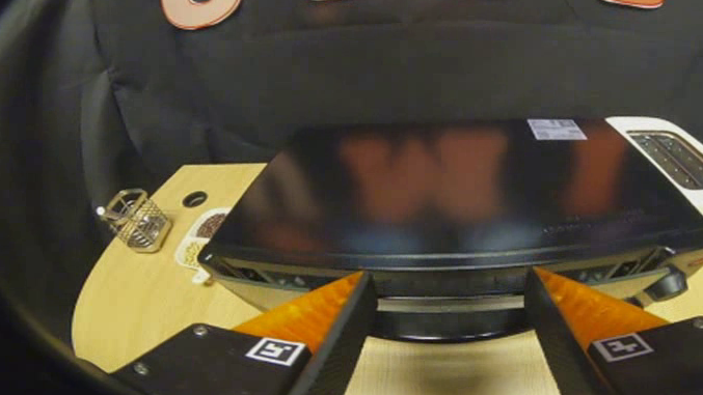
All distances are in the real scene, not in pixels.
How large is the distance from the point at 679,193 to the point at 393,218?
0.23 metres

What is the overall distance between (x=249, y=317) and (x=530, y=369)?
0.34 m

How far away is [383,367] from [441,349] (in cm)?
6.6

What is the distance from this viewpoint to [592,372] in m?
0.06

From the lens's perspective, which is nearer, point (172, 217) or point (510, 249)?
point (510, 249)

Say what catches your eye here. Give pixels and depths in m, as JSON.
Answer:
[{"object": "toaster oven", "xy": [462, 195], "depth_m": 0.237}, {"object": "white label", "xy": [556, 130], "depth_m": 0.290}]

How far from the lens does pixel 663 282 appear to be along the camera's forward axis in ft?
0.51

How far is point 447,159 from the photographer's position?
0.28 meters

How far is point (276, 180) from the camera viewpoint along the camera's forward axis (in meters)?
0.30

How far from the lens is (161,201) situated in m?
0.76

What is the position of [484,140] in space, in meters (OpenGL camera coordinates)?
(0.123, 0.061, -0.297)

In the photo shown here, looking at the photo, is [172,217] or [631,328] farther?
[172,217]

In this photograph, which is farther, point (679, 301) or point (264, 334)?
point (679, 301)

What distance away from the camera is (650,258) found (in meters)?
0.15

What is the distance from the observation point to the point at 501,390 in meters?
0.26

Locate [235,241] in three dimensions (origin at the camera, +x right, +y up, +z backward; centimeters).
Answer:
(-8.8, -3.8, -24.2)

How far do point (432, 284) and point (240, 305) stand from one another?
1.127 feet

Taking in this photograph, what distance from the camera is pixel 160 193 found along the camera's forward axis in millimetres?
802
